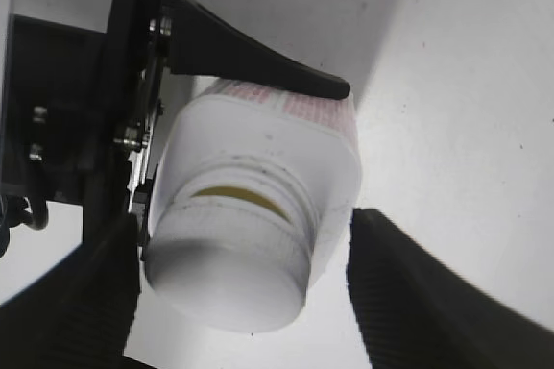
How should I move — left/right, up/down — so the gripper aims at the bottle located at 256,188?
right by 0.3 centimetres, up by 1.9 centimetres
